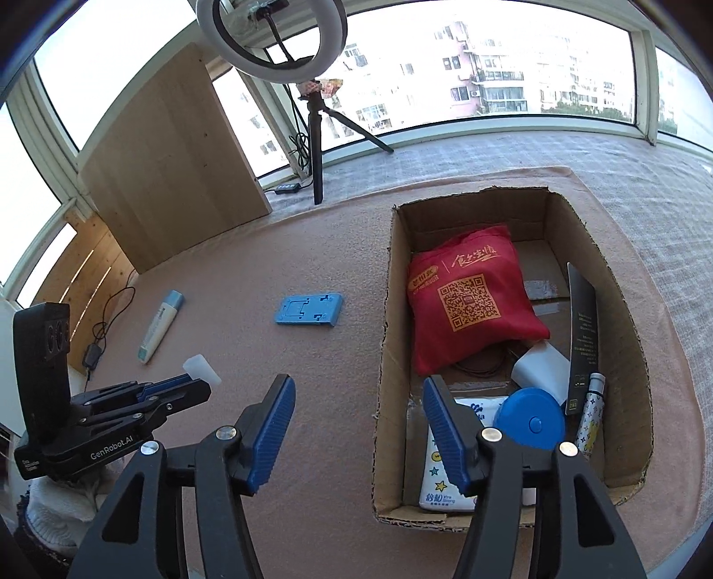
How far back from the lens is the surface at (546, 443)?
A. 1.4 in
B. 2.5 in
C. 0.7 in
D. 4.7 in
D
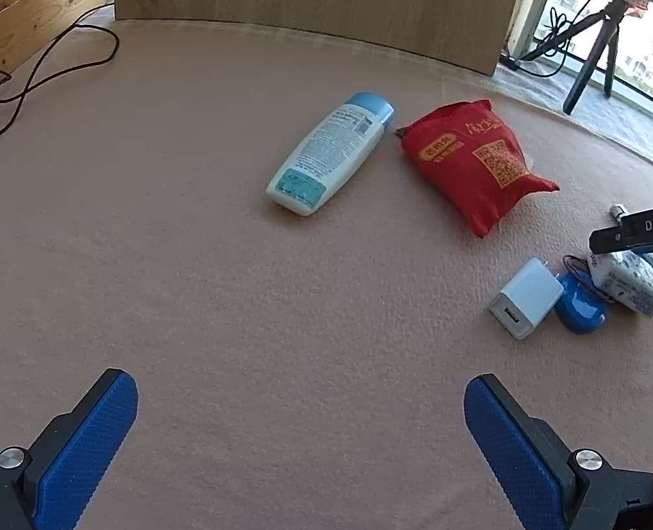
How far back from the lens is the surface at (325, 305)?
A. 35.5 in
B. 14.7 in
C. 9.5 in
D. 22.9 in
C
